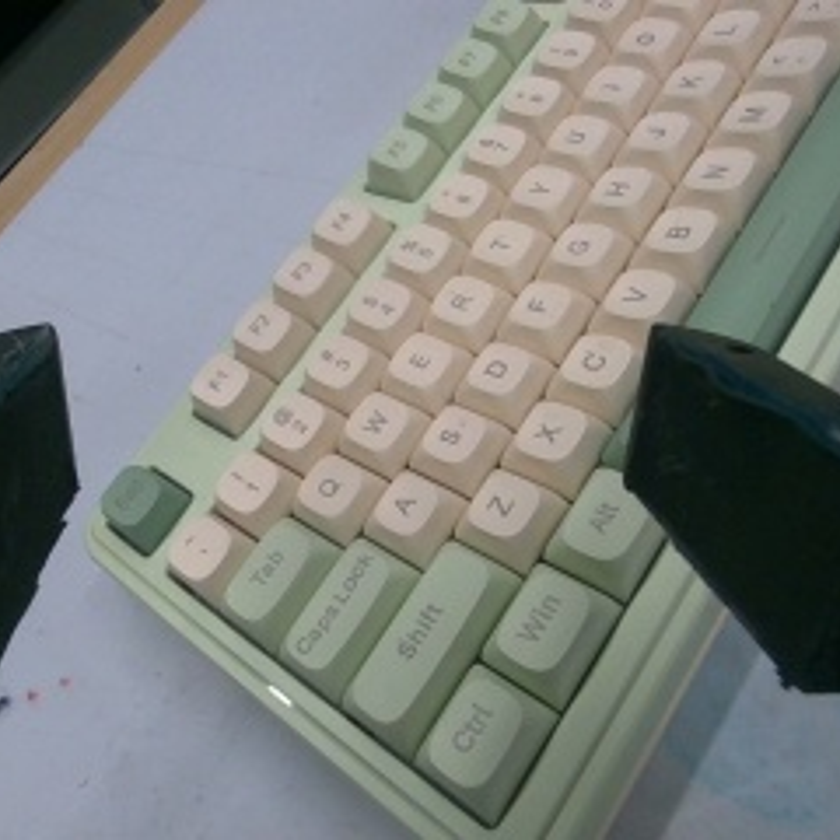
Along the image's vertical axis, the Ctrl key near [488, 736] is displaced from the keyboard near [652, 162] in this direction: down.
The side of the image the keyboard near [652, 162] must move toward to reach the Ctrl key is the left.
